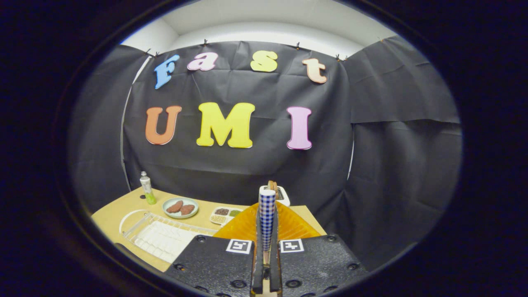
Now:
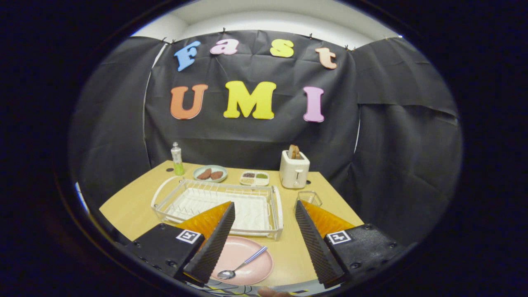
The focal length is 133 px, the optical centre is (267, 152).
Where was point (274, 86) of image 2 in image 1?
[252, 107]
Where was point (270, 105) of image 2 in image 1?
[248, 131]
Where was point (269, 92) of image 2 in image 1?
[247, 115]
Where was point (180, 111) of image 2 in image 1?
[154, 135]
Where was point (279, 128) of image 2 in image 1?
[259, 158]
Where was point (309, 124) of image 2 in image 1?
[295, 153]
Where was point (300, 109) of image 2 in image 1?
[284, 135]
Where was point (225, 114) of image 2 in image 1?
[198, 142]
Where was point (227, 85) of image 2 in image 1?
[200, 107]
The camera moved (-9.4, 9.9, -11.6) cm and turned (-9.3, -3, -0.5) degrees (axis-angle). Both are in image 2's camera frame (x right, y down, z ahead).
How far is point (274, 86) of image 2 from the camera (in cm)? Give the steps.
Same point in image 1: (252, 107)
Lens distortion: too large to triangulate
Depth by eye ≈ 82.3 cm
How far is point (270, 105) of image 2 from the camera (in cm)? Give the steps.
Same point in image 1: (248, 131)
Lens distortion: too large to triangulate
Depth by eye ≈ 85.8 cm
